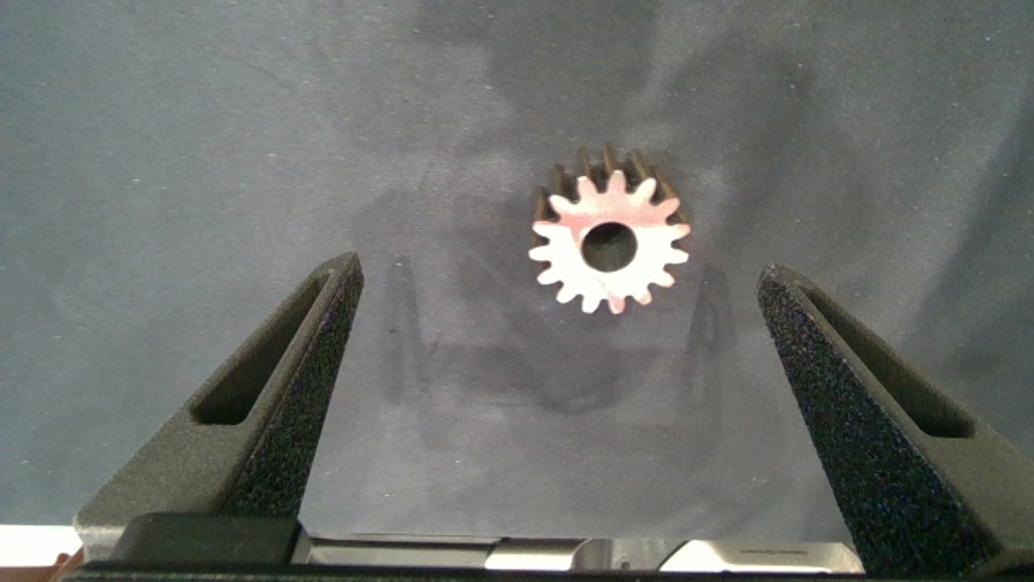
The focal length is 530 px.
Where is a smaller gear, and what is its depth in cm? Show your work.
Position in the image: (608, 228)
Edges: (553, 179), (651, 284)
Apparent size = √((651 - 553)² + (284 - 179)²) = 144 px
Actual size ≈ 4.1 cm
Distance = focal length × actual size / apparent size = 530 × 4.1 / 144 = 15.1 cm
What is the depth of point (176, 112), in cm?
15.0
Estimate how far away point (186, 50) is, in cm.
14.1
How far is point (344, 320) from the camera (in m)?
0.121
